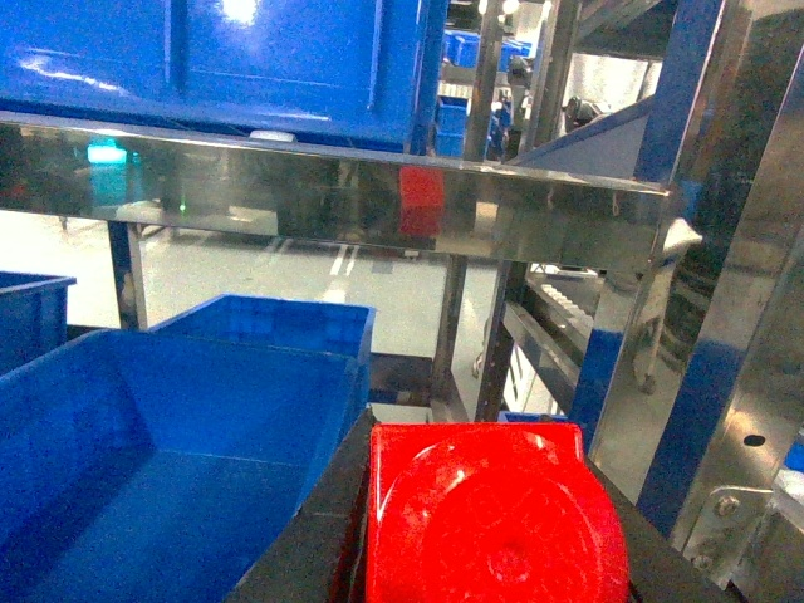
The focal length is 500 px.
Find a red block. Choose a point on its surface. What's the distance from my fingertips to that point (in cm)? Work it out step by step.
Where the fingertips would meet: pixel (453, 427), depth ≈ 10.1 cm
Red block: pixel (490, 515), depth ≈ 6.2 cm
Ahead = object depth - fingertip depth = 6.2 - 10.1 = -3.9 cm
Right of the fingertips ≈ 0.1 cm
Down from the fingertips ≈ 0.2 cm
Distance = sqrt(ahead^2 + right^2 + down^2) = sqrt((-3.9)^2 + 0.1^2 + 0.2^2) = 3.9 cm
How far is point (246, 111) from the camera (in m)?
0.26
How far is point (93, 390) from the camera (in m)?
0.60
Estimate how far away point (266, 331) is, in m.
1.09
